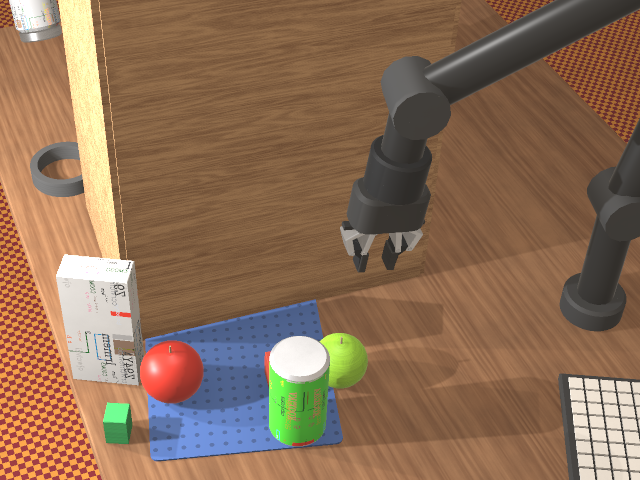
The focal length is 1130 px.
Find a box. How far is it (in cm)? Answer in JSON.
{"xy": [101, 318], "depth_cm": 127.8}
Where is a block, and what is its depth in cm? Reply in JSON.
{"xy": [117, 423], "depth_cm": 126.4}
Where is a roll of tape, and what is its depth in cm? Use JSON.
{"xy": [56, 184], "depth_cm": 158.3}
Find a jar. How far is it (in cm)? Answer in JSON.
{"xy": [36, 19], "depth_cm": 164.4}
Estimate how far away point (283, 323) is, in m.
1.433
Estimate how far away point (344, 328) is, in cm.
143.4
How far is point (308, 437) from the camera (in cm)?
128.1
